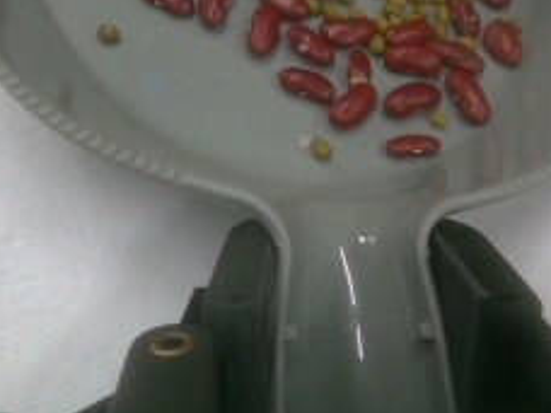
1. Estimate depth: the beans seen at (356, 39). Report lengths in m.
~0.139 metres.
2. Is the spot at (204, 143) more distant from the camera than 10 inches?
No.
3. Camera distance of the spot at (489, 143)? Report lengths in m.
~0.121 metres.
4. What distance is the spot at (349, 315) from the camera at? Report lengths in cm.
~8.1 centimetres.
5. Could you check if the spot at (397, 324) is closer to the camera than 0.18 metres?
Yes.
